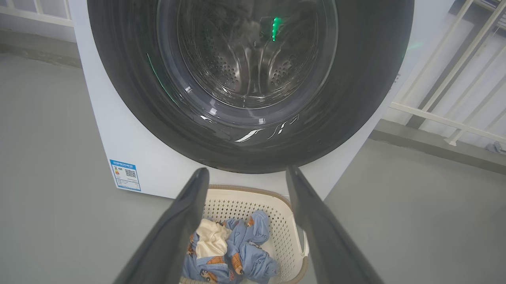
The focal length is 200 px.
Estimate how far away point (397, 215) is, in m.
0.740
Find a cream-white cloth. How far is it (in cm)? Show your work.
Position in the image: (213, 233)
Endpoints: (199, 238), (227, 245)
Apparent size = √((227 - 199)² + (245 - 238)²) = 29 px
True size ≈ 6.2 cm
Depth = focal length × true size / apparent size = 200 × 6.2 / 29 = 42.8 cm
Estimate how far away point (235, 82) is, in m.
0.414
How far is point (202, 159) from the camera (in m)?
0.422
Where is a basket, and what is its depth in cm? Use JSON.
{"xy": [232, 201], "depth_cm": 52.7}
